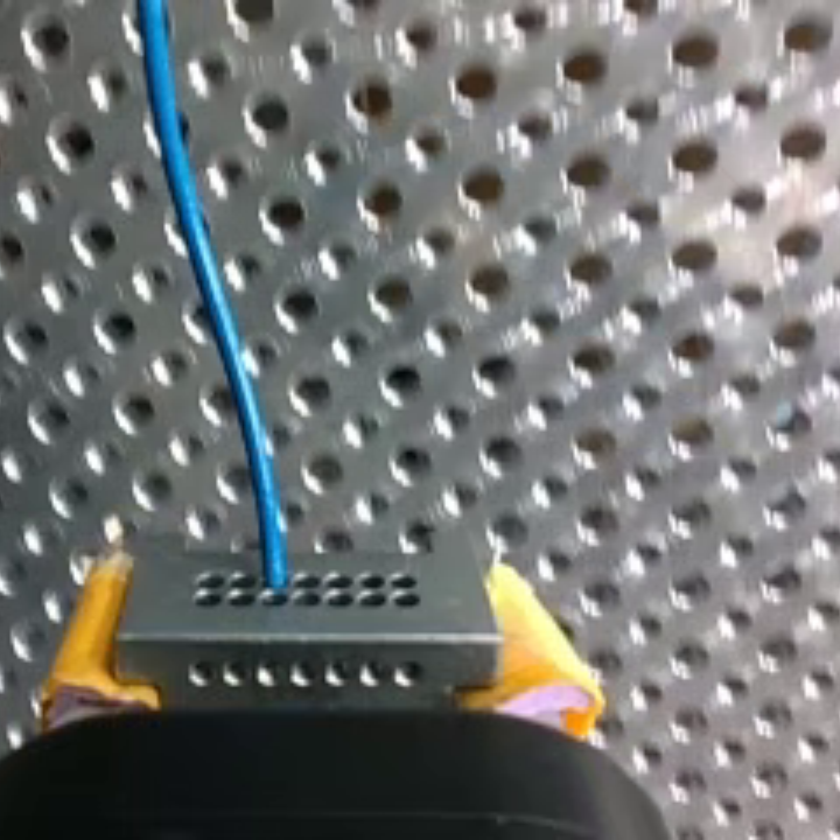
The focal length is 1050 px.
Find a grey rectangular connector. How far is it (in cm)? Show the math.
Position in the image: (372, 638)
Opposite edges: (120, 623), (495, 623)
Span in pixels = 495 - 120 = 375 px
True span ≈ 4.0 cm
Depth = focal length * true span / span in pixels = 1050 * 4.0 / 375 = 11.2 cm
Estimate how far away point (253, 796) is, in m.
0.08
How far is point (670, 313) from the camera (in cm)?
21.8
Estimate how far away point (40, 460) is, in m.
0.24
